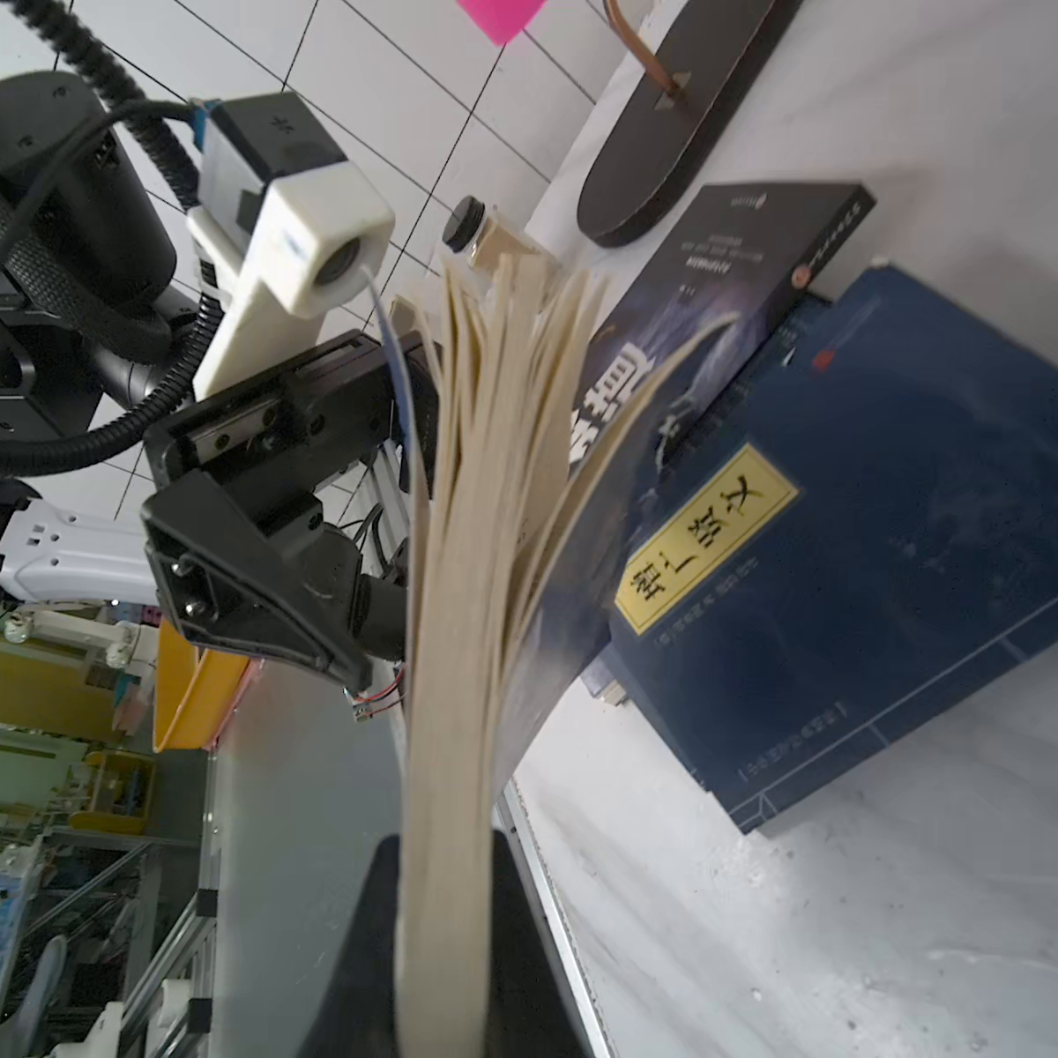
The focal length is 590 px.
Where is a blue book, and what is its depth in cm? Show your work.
Pixel: (915, 504)
Opposite edges: (781, 329), (995, 677)
Size in pixels = sqrt((995 - 781)^2 + (677 - 329)^2) = 409 px
Real size: about 15.8 cm
Depth = focal length * real size / size in pixels = 590 * 15.8 / 409 = 22.8 cm
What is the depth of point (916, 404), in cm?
21.5
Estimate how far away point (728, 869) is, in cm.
25.4
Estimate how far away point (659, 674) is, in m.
0.276
